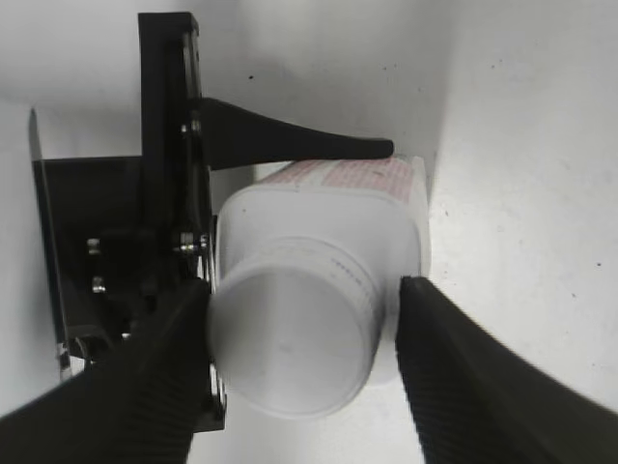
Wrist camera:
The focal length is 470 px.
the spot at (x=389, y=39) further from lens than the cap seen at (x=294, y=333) Yep.
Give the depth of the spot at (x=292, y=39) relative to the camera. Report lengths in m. ~0.200 metres.
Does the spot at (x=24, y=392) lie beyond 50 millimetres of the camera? Yep.
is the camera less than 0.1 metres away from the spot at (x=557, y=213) Nope.
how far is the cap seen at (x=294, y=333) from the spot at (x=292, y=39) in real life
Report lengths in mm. ~145 millimetres.
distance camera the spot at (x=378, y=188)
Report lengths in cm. ~11.8 centimetres.
